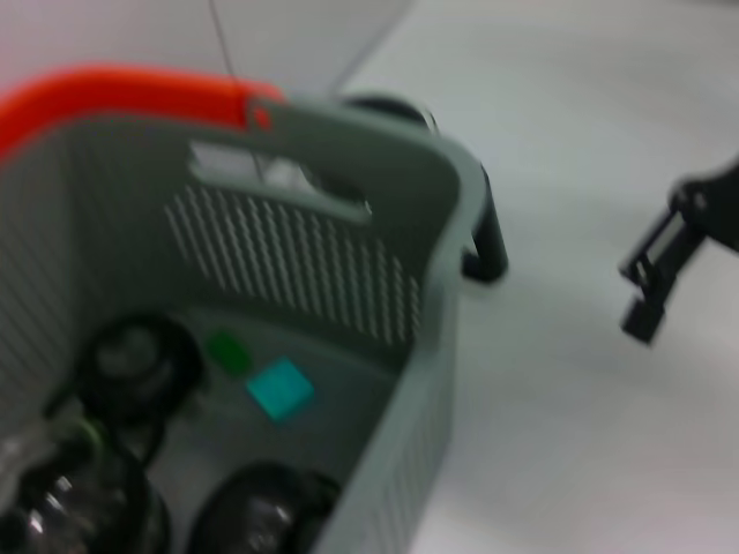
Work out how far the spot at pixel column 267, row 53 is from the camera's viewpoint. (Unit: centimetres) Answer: The spot at pixel column 267, row 53 sits about 54.0 centimetres away.
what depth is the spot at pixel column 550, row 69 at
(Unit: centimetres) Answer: 62.8 centimetres, roughly.
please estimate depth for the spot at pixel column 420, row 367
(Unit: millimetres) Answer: Its depth is about 257 millimetres.
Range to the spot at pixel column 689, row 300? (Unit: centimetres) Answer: Estimated at 45.3 centimetres.
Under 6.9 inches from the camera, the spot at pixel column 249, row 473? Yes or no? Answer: no
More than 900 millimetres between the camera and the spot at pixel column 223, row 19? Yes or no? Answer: no
